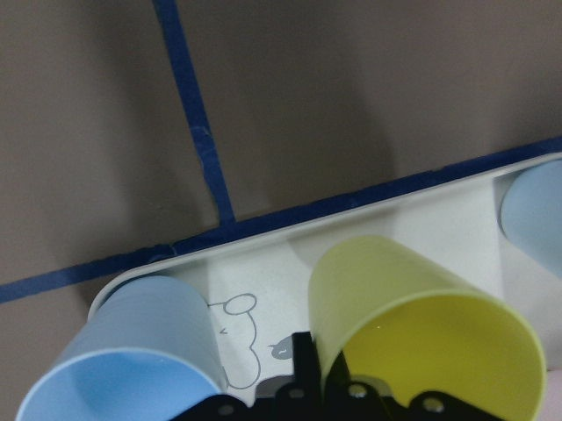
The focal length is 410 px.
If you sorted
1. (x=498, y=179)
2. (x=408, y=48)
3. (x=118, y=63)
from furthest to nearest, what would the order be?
(x=498, y=179) > (x=408, y=48) > (x=118, y=63)

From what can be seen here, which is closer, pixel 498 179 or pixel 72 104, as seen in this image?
pixel 72 104

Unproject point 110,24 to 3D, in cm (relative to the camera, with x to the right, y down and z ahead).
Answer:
(-7.9, -8.6, 18.5)

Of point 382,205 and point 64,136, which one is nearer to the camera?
point 64,136

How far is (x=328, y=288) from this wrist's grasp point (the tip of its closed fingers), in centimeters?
2.8

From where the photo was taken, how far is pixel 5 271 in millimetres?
206

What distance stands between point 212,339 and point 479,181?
0.169 m

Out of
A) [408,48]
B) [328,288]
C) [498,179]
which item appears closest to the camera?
[328,288]

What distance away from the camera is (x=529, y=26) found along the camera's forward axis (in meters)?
0.219

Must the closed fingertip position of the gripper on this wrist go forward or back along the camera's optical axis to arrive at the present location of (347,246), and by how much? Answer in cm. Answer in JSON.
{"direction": "forward", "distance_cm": 3.3}

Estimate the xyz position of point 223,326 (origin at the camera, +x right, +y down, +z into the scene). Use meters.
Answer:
(-0.034, 0.066, 0.234)

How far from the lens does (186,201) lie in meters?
0.213

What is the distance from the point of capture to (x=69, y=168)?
0.199m

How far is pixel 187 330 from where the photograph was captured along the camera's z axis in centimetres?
16.9

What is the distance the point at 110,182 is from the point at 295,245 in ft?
0.334

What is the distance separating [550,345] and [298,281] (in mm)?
191

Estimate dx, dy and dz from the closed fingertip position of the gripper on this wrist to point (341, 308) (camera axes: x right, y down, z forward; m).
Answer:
(0.008, -0.024, -0.018)

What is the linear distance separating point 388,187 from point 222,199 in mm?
93

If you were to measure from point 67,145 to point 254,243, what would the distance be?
0.339ft

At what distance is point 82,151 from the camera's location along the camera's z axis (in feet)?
0.649

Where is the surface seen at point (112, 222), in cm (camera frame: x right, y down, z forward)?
(-8.8, 0.5, 20.9)

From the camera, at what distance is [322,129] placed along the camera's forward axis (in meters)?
0.215

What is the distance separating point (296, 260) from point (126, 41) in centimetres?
13.9

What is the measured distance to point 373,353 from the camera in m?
0.203

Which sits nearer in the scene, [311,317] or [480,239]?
[311,317]

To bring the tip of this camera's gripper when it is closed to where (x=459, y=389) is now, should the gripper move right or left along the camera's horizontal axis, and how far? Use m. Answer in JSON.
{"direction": "right", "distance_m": 0.062}

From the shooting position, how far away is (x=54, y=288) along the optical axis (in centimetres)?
21.2
